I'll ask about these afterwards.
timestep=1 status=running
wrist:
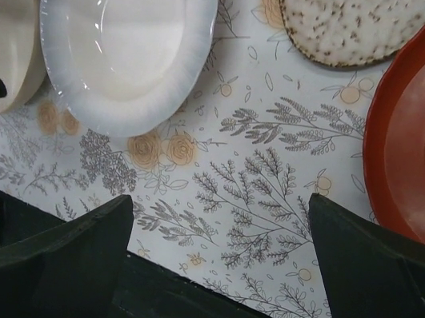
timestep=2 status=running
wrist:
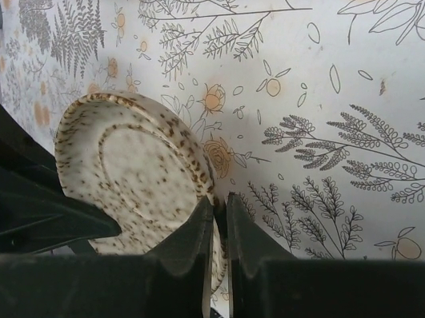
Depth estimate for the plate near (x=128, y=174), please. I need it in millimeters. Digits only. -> 180
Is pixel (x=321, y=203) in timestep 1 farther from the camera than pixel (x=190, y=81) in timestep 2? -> nope
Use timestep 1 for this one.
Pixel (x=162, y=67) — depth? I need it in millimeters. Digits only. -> 254
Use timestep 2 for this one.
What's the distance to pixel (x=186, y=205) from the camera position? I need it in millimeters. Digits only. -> 167
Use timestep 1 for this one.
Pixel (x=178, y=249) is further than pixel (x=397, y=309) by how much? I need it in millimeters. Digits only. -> 212
